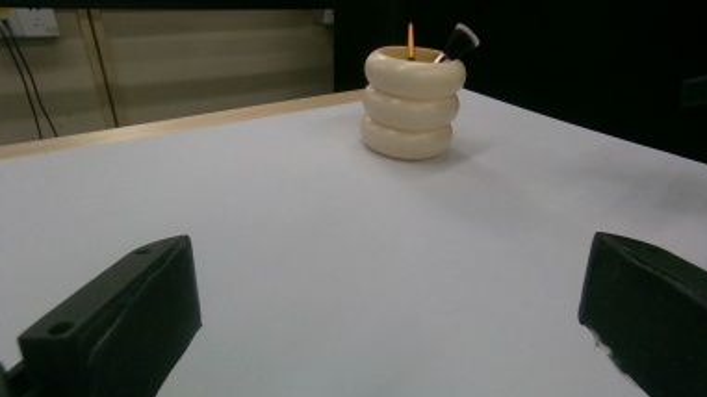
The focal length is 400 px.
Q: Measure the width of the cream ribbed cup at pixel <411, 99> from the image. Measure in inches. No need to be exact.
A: 4 inches
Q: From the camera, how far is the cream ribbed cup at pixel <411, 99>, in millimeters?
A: 388 millimeters
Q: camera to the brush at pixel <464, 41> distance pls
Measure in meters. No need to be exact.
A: 0.38 meters
